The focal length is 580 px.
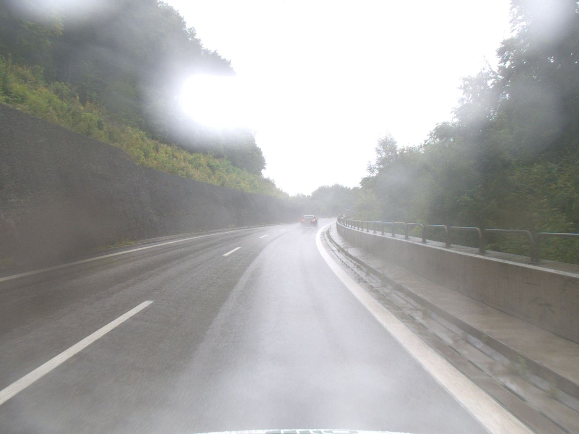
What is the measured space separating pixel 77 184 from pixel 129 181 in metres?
7.97

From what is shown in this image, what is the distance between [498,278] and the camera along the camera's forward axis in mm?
8591

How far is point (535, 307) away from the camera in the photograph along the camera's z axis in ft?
24.8

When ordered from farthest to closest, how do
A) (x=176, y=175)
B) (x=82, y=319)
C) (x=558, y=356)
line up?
(x=176, y=175) > (x=82, y=319) > (x=558, y=356)

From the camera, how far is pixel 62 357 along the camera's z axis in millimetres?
6170

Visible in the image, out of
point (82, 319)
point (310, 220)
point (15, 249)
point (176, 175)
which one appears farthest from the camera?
point (310, 220)

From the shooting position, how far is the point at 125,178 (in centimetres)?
3199

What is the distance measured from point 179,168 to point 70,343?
170 ft

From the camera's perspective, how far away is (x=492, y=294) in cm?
892

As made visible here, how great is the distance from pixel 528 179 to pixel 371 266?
12025mm

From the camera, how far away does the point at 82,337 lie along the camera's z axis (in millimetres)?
7052

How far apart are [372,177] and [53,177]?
35.4m

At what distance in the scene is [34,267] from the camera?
1633cm

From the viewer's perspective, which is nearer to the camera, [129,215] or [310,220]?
[129,215]

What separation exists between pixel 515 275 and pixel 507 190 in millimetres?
17639

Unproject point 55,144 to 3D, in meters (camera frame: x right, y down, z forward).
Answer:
(-9.37, -2.78, 23.30)

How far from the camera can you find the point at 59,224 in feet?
68.8

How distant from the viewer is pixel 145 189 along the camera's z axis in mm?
35110

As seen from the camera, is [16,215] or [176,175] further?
[176,175]

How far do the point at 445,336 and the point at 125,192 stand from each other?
25.6m

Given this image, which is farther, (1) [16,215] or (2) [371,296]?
(1) [16,215]

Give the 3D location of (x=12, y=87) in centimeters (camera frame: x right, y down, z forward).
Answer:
(-1619, -723, 3394)

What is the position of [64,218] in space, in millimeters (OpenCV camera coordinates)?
(-8335, 50, 21496)
